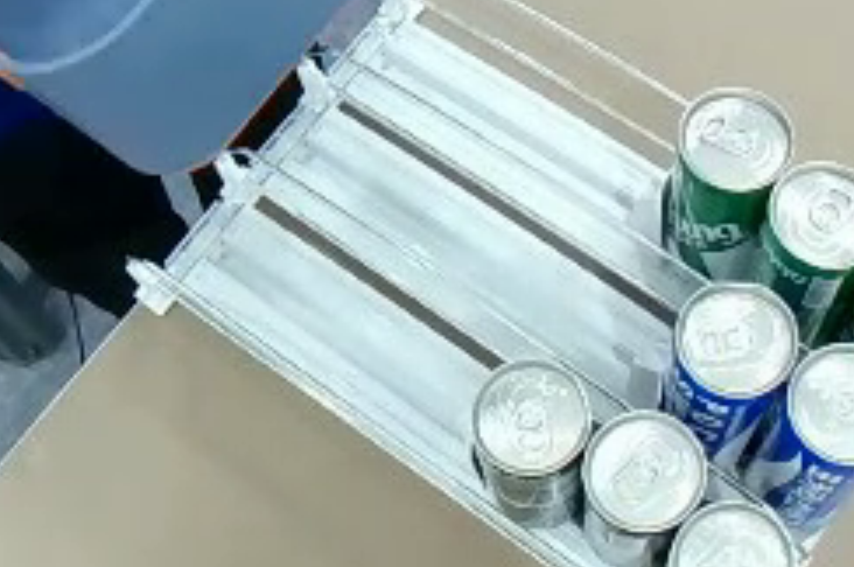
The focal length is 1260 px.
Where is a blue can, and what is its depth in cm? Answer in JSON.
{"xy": [733, 330], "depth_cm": 49.5}
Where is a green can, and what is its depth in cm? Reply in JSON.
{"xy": [740, 138], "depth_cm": 51.8}
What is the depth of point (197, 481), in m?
0.68
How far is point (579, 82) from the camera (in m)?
0.69
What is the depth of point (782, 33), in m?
0.67
